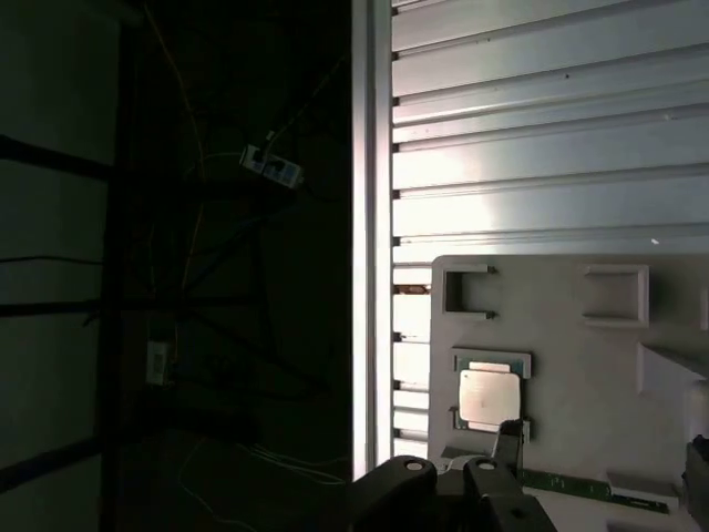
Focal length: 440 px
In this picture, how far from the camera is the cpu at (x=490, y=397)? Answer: Depth: 309 mm.
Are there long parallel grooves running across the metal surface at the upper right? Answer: Yes, there are several.
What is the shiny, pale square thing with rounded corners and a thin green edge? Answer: It looks like a computer processor chip with a metal lid.
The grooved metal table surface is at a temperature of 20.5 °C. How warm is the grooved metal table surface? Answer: The grooved metal table surface is at 20.5 °C.
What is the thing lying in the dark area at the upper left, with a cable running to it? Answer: Apparently a power strip
